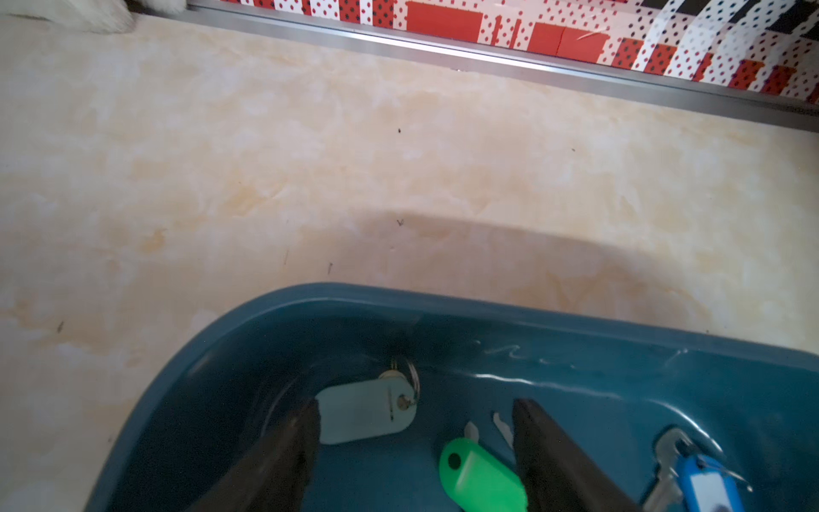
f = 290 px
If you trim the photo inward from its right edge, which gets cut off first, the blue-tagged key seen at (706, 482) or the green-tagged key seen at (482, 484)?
the blue-tagged key
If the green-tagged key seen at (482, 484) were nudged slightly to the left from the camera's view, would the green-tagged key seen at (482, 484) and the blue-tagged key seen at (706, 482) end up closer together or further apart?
further apart
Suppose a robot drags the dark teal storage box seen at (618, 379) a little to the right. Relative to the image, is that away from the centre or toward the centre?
away from the centre
